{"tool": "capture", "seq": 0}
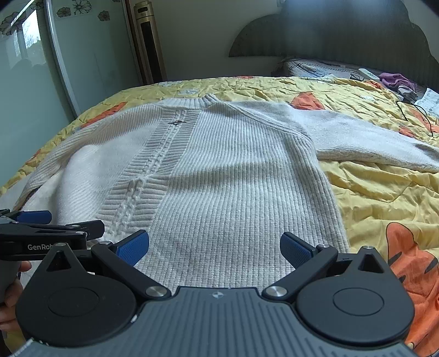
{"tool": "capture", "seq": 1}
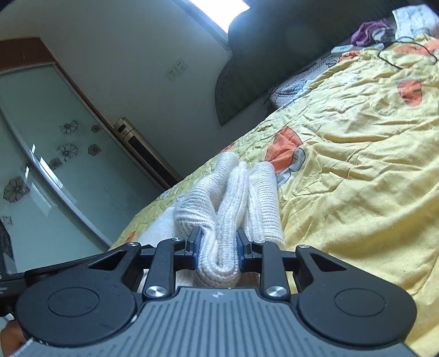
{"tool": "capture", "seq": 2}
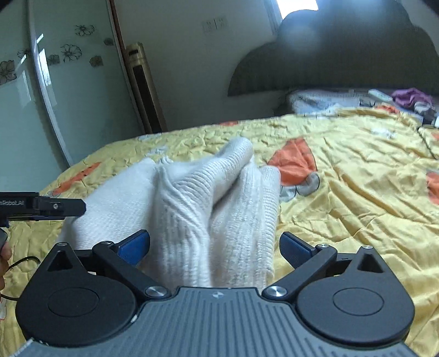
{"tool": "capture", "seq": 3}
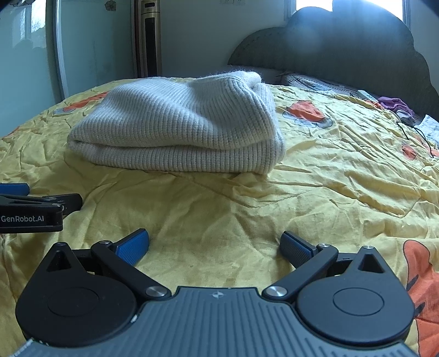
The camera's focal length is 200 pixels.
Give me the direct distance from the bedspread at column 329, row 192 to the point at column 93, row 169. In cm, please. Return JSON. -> {"result_cm": 26.2}
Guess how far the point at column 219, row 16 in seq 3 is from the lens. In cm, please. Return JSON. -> {"result_cm": 108.7}
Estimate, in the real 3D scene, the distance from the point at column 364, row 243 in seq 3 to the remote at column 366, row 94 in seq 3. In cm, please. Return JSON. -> {"result_cm": 117.7}
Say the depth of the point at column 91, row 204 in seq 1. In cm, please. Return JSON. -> {"result_cm": 110.4}
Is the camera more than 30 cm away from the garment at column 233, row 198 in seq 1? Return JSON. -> {"result": false}
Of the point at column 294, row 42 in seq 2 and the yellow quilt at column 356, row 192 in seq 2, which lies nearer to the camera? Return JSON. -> {"result": "yellow quilt at column 356, row 192 in seq 2"}
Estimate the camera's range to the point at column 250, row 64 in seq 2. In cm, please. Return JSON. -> {"result_cm": 115.2}
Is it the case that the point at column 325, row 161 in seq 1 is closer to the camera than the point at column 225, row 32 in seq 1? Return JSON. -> {"result": true}
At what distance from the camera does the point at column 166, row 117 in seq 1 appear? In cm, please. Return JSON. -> {"result_cm": 148.1}
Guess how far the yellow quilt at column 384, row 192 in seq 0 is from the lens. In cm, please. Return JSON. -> {"result_cm": 19.8}
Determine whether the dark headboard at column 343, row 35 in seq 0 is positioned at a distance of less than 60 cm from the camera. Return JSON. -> {"result": false}
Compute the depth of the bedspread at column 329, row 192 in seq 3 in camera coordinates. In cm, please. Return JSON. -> {"result_cm": 18.9}
